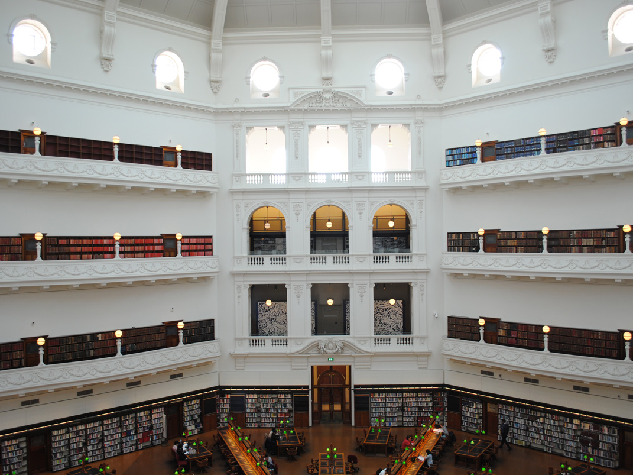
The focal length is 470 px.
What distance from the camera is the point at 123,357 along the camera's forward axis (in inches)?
619

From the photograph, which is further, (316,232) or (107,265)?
(316,232)

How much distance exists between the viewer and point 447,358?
1783 centimetres

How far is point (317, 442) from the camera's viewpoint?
1697 centimetres

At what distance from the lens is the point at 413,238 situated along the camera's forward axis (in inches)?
721

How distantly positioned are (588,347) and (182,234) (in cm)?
1452

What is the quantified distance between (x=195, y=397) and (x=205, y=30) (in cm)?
1416

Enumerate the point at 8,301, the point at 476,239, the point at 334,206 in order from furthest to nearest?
the point at 334,206, the point at 476,239, the point at 8,301

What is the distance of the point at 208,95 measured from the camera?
18.6 meters

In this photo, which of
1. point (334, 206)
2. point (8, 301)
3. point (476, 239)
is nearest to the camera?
point (8, 301)

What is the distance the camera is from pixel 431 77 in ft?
60.4

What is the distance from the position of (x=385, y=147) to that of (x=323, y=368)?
41.1 ft

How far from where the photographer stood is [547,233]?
1545 cm

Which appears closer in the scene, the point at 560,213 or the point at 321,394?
the point at 560,213

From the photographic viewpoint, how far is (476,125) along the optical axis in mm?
17615

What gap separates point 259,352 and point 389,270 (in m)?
5.95

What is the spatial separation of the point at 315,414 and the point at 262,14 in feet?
52.0

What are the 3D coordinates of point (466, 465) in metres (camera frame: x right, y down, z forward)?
(4.78, 7.28, 14.95)

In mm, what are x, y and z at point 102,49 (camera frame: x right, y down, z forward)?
(-7401, -6482, 16322)

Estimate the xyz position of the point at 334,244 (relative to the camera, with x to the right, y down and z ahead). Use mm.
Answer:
(798, 293, 21056)

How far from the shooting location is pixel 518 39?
54.8ft

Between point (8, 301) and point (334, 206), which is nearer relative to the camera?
point (8, 301)

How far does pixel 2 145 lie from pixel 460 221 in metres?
15.6
